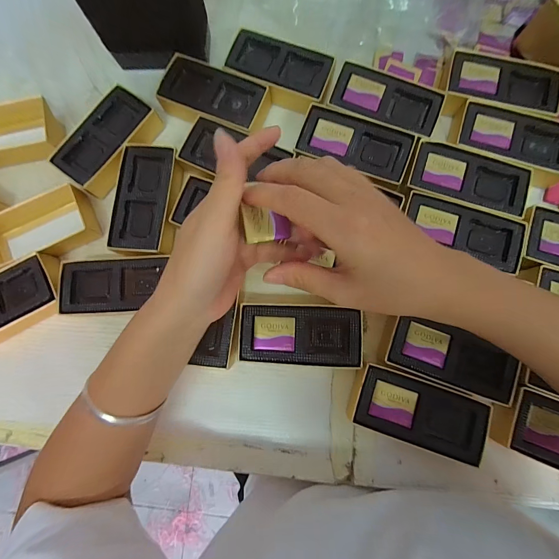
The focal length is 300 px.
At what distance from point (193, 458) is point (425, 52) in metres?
0.515

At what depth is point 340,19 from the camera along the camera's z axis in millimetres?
351

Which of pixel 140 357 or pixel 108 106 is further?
pixel 108 106

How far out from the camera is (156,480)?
97.5cm

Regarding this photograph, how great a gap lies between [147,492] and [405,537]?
1057 mm

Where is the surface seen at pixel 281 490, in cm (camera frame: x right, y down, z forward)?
(0.2, 20.1, 28.3)

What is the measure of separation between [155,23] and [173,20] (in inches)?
0.77

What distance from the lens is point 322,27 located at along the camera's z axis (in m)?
0.350

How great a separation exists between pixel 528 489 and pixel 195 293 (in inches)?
16.44

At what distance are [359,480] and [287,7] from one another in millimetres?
530

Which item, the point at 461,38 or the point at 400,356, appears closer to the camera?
the point at 400,356

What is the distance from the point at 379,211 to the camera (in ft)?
0.546

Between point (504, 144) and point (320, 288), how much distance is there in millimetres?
276

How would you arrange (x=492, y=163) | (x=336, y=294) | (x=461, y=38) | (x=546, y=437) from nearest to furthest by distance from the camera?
1. (x=336, y=294)
2. (x=546, y=437)
3. (x=492, y=163)
4. (x=461, y=38)

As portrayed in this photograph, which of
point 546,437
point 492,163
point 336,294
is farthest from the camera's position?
point 492,163

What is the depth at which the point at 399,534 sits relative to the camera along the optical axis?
20.4 centimetres

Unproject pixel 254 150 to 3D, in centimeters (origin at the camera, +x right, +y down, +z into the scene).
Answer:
(-1.8, -9.0, 20.6)

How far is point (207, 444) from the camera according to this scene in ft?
0.976

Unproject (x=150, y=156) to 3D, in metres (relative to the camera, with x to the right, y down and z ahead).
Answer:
(-0.138, -0.132, 0.318)

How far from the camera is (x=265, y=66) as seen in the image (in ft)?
1.071

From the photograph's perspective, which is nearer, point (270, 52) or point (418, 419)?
point (418, 419)

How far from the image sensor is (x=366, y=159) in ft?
1.016

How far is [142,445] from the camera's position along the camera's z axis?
23.9 cm
